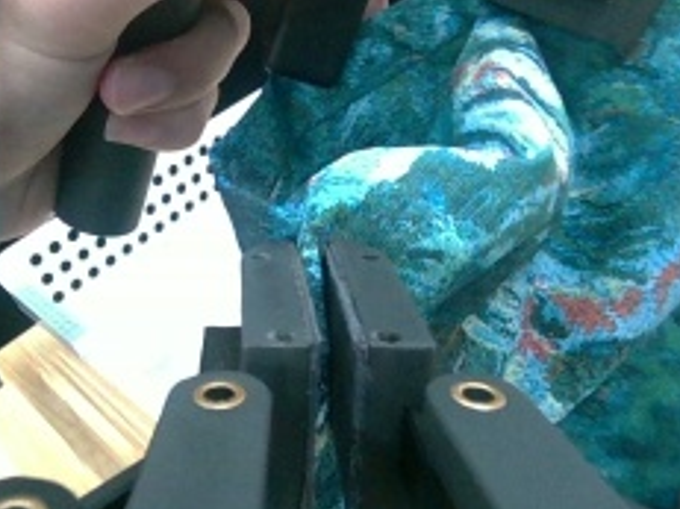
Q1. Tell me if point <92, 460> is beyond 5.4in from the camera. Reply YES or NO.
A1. YES

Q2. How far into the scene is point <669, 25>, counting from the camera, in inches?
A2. 5.8in

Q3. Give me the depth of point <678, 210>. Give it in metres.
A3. 0.150m

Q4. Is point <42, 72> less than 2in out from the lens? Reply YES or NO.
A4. NO

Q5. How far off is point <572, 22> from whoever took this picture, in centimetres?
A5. 14.5cm

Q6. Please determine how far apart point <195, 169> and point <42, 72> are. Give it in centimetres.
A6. 33.1cm

